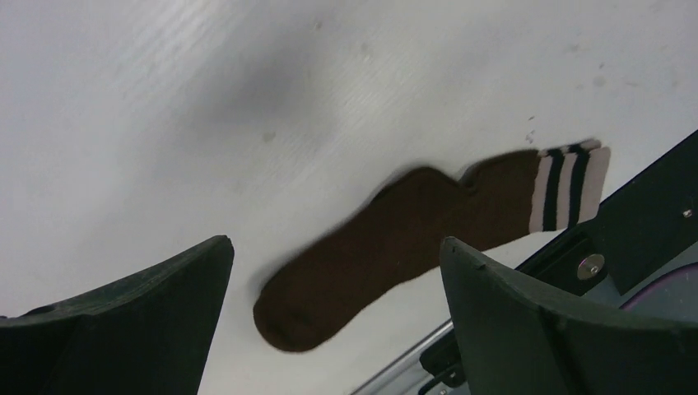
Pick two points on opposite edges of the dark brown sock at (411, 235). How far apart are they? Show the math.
Real span ~ 29.0 cm
Opposite edges: (253, 310), (600, 148)
Span in pixels = sqrt((600 - 253)**2 + (310 - 148)**2) = 383 px
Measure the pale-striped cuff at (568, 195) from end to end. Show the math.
Real span ~ 7.0 cm
Opposite edges: (563, 228), (576, 144)
Span in pixels = sqrt((576 - 563)**2 + (228 - 144)**2) = 85 px
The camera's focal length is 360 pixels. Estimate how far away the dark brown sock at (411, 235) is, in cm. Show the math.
Depth = focal length * real span / span in pixels = 360 * 29.0 / 383 = 27.3 cm
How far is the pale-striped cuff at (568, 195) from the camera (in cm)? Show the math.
Depth = focal length * real span / span in pixels = 360 * 7.0 / 85 = 29.6 cm
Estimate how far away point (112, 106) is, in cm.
19.7
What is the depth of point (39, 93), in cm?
18.7
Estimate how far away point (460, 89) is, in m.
0.24
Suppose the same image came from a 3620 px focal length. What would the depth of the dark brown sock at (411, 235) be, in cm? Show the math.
Depth = focal length * real span / span in pixels = 3620 * 29.0 / 383 = 274.1 cm
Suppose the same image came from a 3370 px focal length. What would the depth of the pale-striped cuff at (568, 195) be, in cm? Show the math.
Depth = focal length * real span / span in pixels = 3370 * 7.0 / 85 = 277.5 cm
